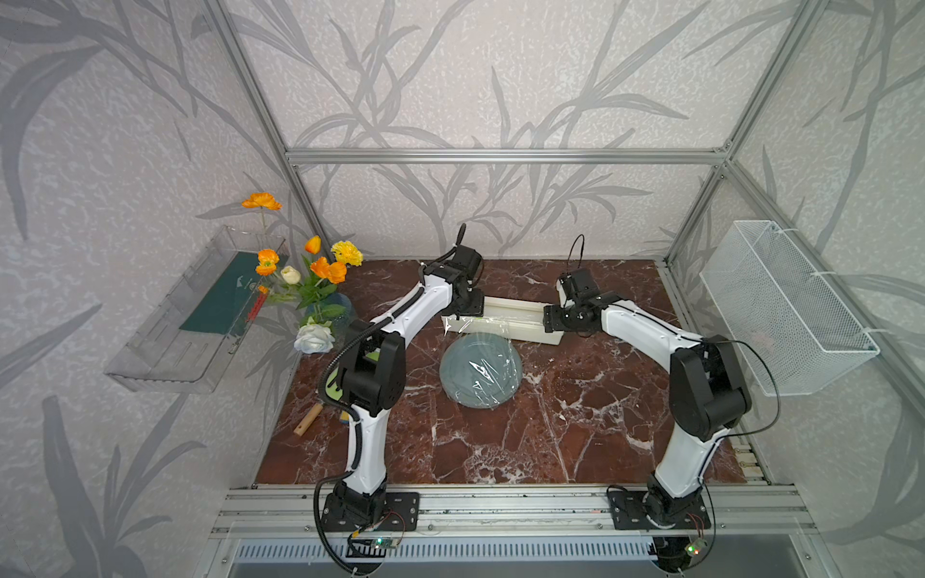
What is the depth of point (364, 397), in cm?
54.8
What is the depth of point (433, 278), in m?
0.69
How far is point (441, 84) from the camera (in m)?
0.84
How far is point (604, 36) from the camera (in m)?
0.77
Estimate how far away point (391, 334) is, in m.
0.54
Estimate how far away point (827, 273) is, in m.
0.69
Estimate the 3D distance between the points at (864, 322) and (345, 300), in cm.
110.4
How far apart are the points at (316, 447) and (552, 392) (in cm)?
59.1
